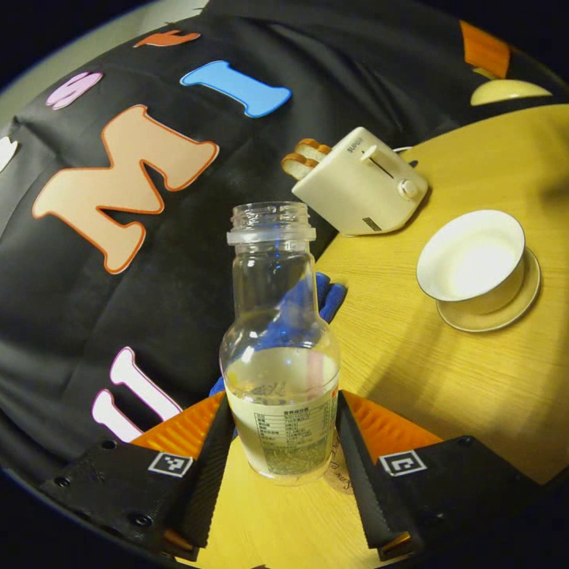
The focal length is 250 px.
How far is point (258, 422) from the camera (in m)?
0.099
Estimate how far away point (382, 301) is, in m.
0.280
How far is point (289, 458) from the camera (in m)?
0.102
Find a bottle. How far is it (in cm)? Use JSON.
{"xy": [280, 346], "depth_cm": 9.7}
